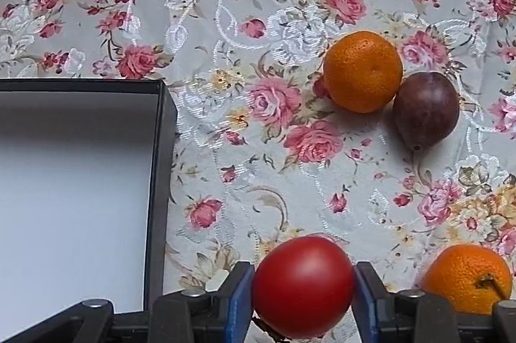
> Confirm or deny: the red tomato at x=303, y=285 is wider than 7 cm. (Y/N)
N
